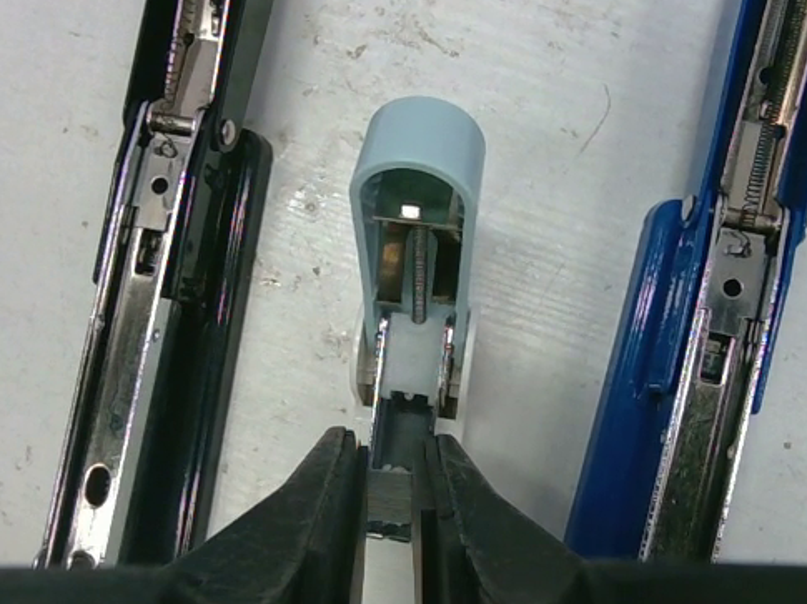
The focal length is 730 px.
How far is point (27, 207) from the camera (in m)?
0.199
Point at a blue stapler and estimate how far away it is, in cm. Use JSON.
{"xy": [681, 395], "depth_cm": 15.4}
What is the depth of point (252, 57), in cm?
17.7
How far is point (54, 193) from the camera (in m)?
0.198
